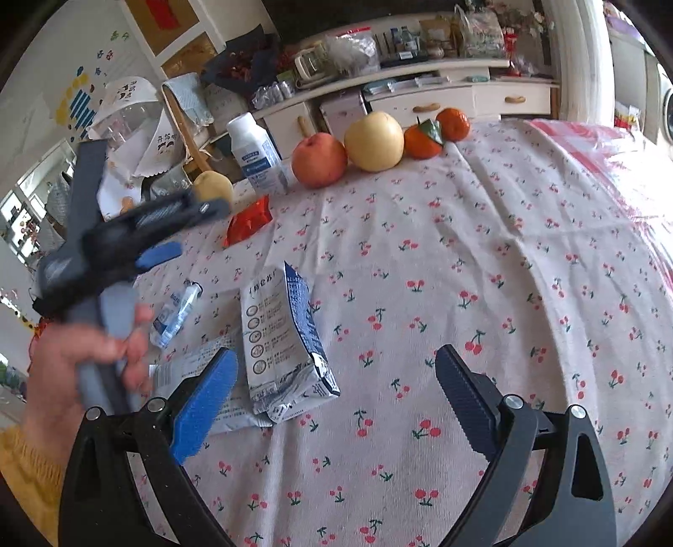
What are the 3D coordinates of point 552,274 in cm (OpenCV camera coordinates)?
(17.2, -0.3, 15.6)

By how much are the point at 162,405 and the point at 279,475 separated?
122 millimetres

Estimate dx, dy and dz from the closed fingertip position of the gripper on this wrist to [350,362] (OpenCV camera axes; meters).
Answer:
(0.008, 0.023, 0.052)

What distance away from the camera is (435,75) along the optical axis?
3.136 feet

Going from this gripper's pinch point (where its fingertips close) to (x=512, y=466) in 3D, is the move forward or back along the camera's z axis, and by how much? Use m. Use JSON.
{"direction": "back", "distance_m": 0.088}

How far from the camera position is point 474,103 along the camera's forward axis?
3.213 ft

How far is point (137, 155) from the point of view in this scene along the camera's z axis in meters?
0.965

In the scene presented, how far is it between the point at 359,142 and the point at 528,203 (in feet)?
0.691

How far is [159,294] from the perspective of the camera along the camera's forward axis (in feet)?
1.102

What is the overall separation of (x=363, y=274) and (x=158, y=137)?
4.512ft

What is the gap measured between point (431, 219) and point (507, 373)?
160 mm

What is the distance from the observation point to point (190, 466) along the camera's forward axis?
157 millimetres

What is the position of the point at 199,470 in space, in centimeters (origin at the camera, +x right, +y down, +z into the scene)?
(-12.0, 16.5, 15.3)

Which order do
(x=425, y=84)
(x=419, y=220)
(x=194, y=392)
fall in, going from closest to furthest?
(x=194, y=392) < (x=419, y=220) < (x=425, y=84)

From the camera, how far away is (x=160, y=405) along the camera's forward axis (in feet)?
0.211

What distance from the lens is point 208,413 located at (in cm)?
7.9

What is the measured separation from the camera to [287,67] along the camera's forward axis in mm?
1060

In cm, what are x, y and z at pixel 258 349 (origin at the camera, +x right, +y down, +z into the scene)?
(-5.9, 5.2, 18.1)

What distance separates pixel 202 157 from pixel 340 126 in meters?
0.787

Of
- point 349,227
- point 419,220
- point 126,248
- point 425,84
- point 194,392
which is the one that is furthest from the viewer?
point 425,84

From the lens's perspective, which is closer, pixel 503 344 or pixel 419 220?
pixel 503 344

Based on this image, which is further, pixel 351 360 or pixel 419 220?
pixel 419 220

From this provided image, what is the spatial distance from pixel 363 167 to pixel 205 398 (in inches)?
12.39

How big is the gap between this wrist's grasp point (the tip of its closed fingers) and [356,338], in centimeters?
6.4

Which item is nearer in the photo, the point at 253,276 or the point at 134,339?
the point at 134,339

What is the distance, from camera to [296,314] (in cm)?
18.3

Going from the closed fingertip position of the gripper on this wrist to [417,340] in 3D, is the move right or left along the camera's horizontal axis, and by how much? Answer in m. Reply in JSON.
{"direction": "right", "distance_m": 0.055}
